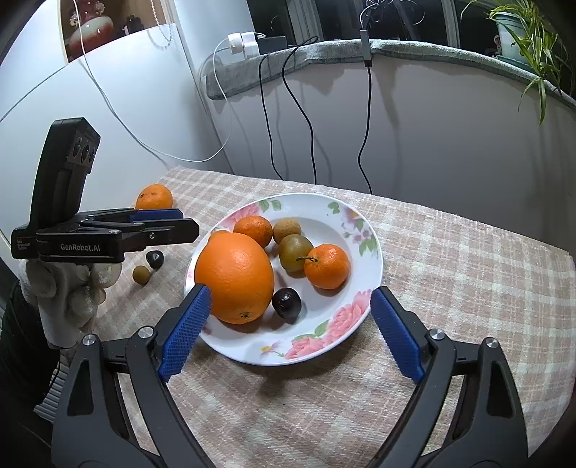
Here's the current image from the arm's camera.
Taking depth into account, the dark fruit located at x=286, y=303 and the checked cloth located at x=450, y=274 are 0.155 m apart.
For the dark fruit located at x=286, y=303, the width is 0.026 m.
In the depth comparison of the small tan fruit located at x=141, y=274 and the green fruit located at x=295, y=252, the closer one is the green fruit.
